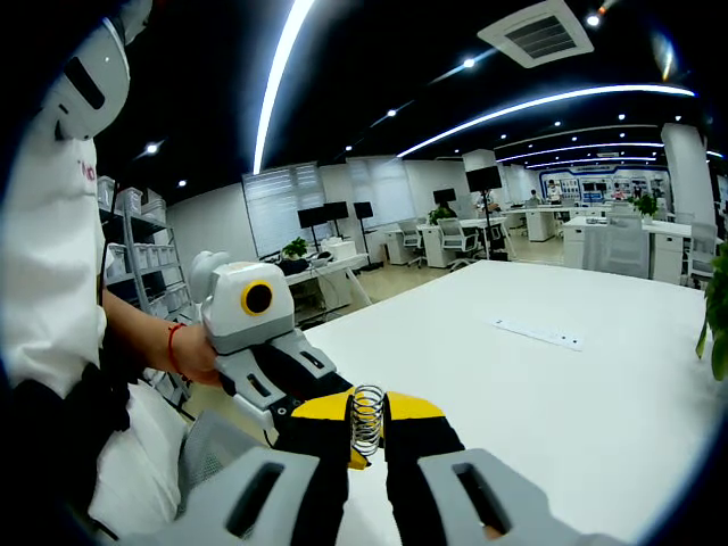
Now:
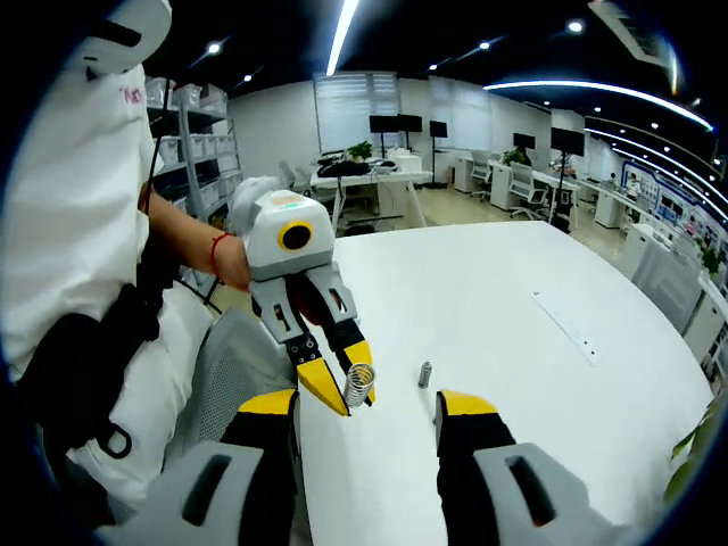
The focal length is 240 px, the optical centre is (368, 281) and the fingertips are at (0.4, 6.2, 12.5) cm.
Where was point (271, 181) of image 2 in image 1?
[226, 255]
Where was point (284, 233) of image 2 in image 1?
[247, 294]
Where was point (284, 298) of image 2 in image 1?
[256, 368]
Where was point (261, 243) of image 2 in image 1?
[224, 307]
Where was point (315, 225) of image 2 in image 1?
[275, 286]
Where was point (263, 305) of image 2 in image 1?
[235, 377]
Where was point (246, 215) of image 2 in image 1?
[205, 286]
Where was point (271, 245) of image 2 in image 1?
[234, 308]
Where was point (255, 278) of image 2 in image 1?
[221, 351]
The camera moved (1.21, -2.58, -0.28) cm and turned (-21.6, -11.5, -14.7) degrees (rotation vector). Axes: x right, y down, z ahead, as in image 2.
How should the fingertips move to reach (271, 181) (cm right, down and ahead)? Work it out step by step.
In image 1: (226, 255)
Lens distortion: too large to triangulate
Depth ≈ 18.7 cm
Right of the camera ≈ -8.6 cm
Down from the camera ≈ -8.9 cm
Offset = (right, down, depth) - fingertips = (-8.6, -8.9, 18.7) - (0.4, 6.2, 12.5) = (-9.0, -15.1, 6.2) cm
Between the fingers? no
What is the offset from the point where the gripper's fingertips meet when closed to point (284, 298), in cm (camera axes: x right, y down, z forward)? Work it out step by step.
In image 1: (256, 368)
Lens distortion: too large to triangulate
Depth ≈ 19.1 cm
Right of the camera ≈ -7.0 cm
Down from the camera ≈ 1.4 cm
Offset = (right, down, depth) - fingertips = (-7.0, 1.4, 19.1) - (0.4, 6.2, 12.5) = (-7.4, -4.8, 6.6) cm
Between the fingers? no
